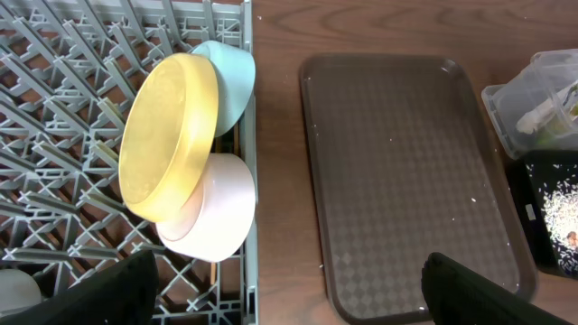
What's the camera's distance to the yellow plate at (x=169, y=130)?
Options: 160 mm | 262 mm
262 mm
Left or right: which way must the jaws travel to line up with the yellow plate?
Options: right | left
left
